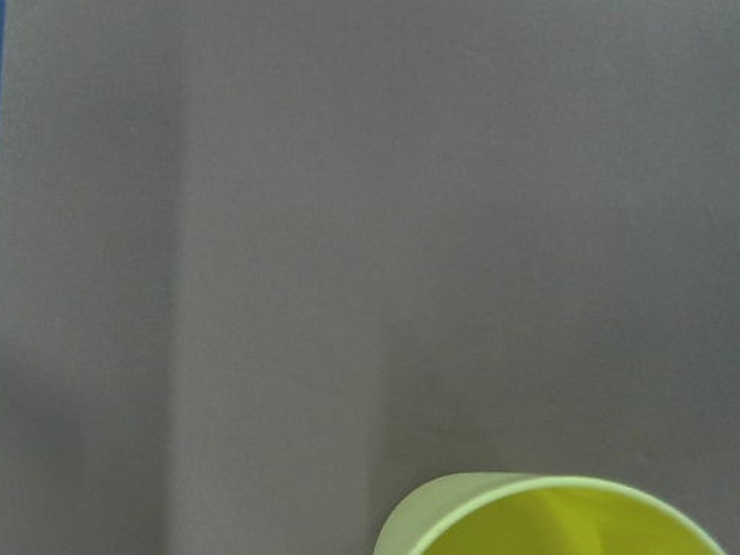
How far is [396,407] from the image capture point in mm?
210

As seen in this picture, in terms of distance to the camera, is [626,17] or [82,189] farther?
[626,17]

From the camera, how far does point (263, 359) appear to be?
0.683 feet

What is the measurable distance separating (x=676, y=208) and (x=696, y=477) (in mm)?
85

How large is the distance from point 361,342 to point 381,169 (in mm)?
55

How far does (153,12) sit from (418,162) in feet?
0.316

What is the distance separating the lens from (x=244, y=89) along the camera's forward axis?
8.65 inches

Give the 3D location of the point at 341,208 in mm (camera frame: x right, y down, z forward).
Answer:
(-9, -22, 217)

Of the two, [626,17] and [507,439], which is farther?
[626,17]

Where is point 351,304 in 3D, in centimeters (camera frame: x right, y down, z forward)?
(-0.6, 0.9, 21.3)

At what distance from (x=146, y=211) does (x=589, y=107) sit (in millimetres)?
145

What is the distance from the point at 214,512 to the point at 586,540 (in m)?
0.107

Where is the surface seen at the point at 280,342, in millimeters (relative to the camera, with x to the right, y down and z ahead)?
(-27, 20, 209)

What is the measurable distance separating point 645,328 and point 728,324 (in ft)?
0.089

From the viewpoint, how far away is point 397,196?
0.719ft

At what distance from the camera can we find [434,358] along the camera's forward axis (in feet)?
0.699

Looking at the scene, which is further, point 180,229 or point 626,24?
point 626,24

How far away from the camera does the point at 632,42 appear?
23.4 cm

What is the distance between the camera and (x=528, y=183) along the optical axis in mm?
224

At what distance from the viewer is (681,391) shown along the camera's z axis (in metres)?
0.218

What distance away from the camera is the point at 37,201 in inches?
8.22
